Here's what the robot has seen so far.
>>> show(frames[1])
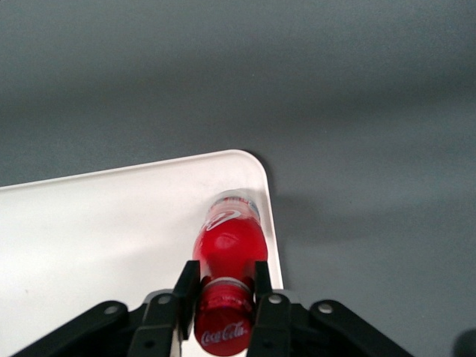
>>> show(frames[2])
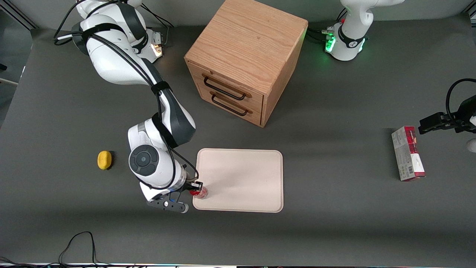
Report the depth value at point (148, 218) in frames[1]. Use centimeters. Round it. 32 centimeters
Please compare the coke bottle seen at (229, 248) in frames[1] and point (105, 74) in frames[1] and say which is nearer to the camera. The coke bottle seen at (229, 248) in frames[1]
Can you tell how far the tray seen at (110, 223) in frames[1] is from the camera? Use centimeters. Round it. 32 centimeters
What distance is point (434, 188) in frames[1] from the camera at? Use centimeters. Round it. 30 centimeters
